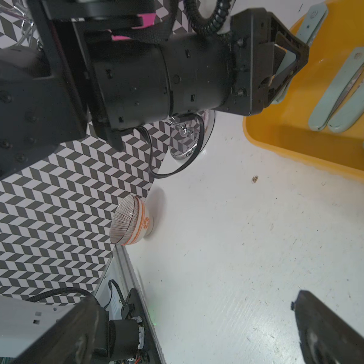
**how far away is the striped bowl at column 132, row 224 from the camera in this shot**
17.2in

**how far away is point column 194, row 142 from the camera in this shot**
18.0in

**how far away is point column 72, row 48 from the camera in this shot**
4.9in

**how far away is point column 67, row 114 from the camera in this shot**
5.1in

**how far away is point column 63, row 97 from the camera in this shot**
5.0in

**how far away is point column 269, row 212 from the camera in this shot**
11.3in

